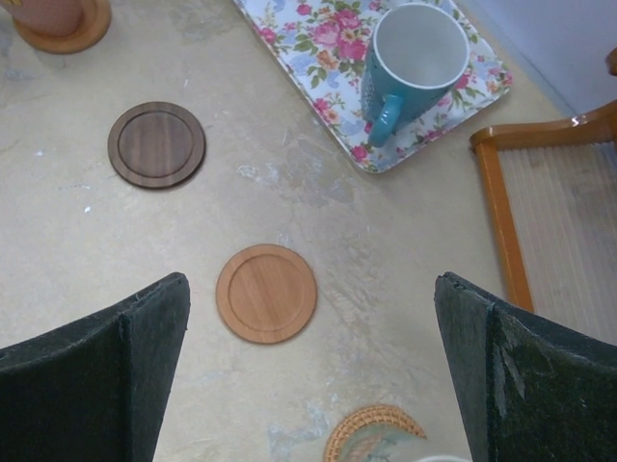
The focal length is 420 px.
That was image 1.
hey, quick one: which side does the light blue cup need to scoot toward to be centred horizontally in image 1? left
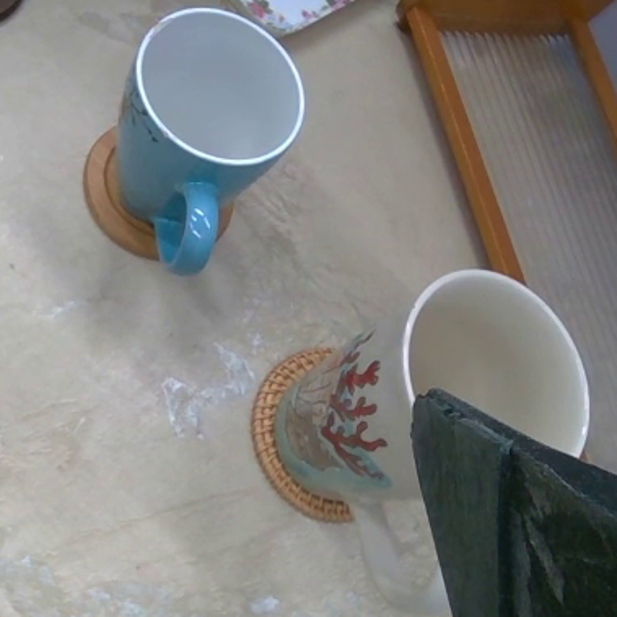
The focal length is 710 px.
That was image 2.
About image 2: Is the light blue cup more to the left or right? left
